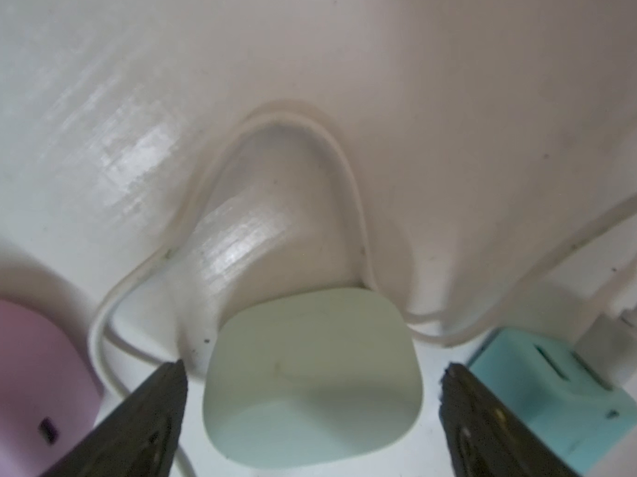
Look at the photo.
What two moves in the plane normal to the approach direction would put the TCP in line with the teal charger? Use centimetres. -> 7.5 to the right / 0.2 down
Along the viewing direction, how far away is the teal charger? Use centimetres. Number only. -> 8.8
